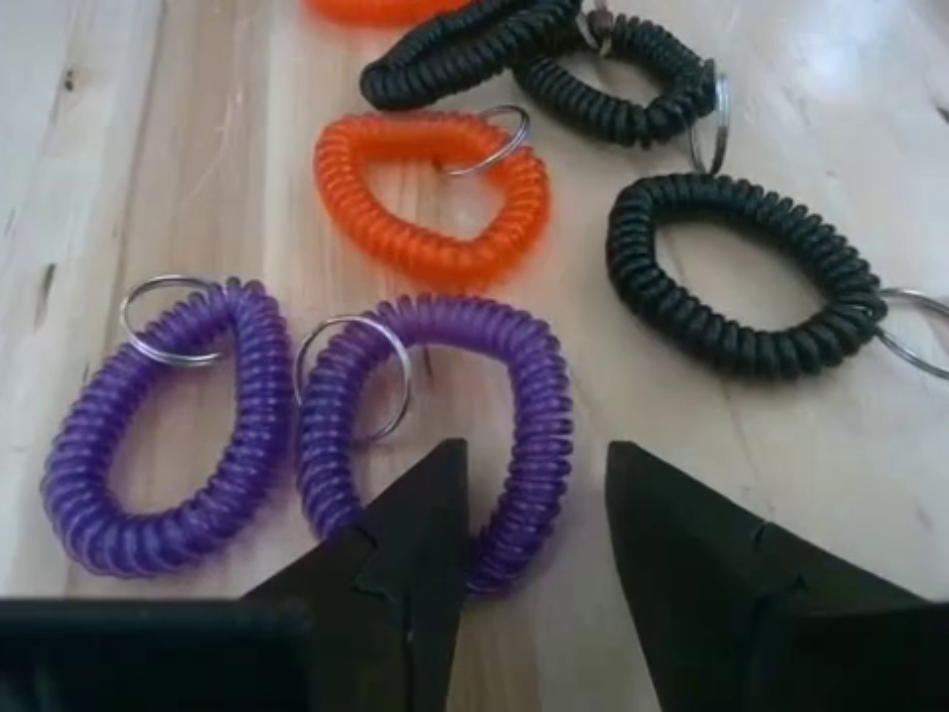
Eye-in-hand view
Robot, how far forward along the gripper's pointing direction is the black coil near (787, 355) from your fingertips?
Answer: 1.7 cm
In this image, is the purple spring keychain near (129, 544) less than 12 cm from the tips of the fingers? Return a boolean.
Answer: True
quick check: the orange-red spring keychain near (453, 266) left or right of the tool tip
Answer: Left
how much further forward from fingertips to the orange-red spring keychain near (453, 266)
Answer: 3.8 cm
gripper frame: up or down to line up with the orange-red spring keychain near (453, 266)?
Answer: Up
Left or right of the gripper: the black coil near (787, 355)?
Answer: Right
